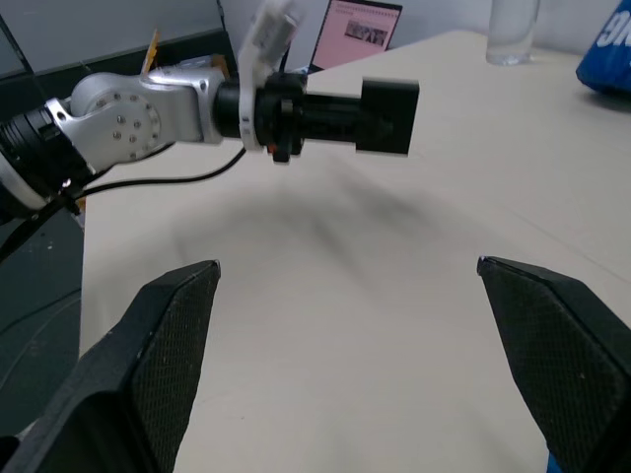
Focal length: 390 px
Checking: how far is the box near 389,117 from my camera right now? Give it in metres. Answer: around 0.296 metres
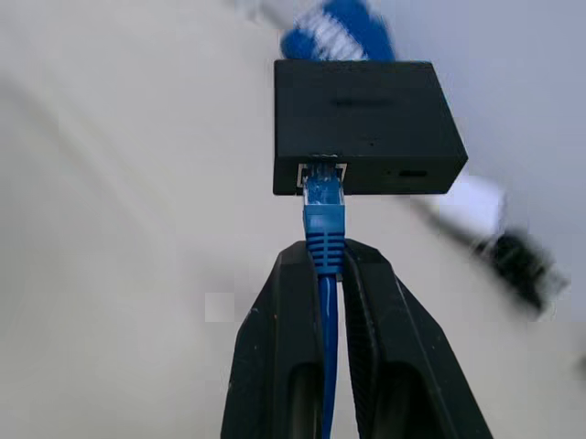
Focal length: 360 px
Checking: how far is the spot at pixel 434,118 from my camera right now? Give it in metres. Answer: around 0.108 metres
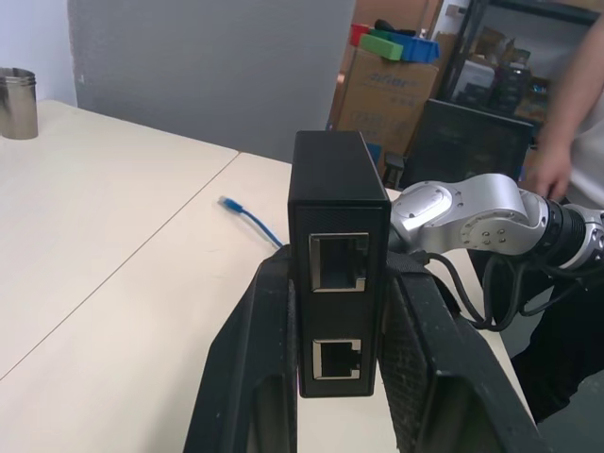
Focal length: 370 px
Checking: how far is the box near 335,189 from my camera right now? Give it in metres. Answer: around 0.078 metres
